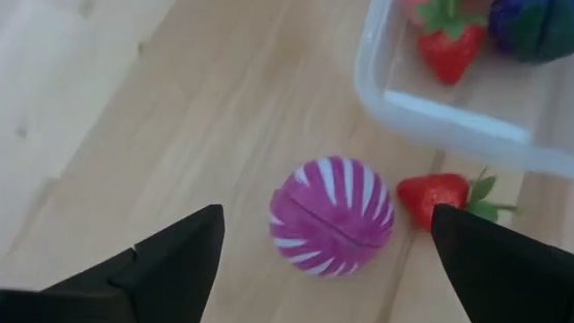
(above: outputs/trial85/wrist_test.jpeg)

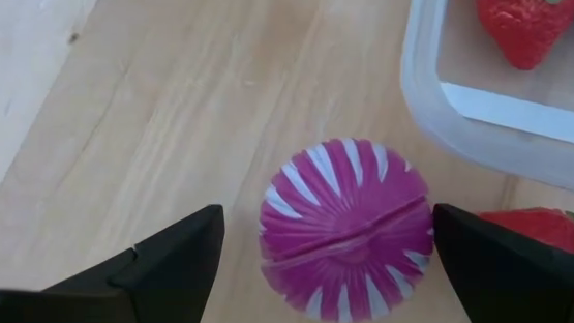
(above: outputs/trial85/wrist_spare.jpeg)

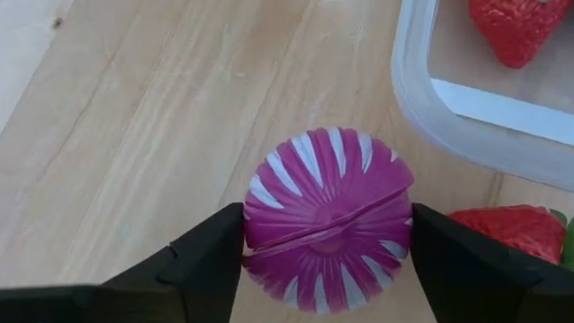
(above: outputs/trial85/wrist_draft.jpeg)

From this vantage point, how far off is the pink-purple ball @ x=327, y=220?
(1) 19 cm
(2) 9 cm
2
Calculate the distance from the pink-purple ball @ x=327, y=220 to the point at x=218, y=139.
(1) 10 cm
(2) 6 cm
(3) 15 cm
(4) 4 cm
2
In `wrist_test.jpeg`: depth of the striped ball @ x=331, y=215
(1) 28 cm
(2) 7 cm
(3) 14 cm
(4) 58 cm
3
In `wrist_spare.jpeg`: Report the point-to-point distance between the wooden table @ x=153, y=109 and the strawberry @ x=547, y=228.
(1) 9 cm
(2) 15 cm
2
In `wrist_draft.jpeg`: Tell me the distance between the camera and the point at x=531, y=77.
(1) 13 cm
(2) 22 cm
1
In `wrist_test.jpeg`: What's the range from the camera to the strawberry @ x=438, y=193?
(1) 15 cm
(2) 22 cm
1
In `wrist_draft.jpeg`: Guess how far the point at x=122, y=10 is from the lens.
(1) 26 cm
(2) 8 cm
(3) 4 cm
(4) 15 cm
4
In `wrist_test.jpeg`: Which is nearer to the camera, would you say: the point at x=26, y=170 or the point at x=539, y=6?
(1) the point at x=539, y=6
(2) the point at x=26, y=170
1
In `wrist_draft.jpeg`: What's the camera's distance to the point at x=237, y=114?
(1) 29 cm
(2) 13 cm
2
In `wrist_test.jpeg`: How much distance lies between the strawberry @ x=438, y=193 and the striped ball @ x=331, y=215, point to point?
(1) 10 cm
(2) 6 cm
2
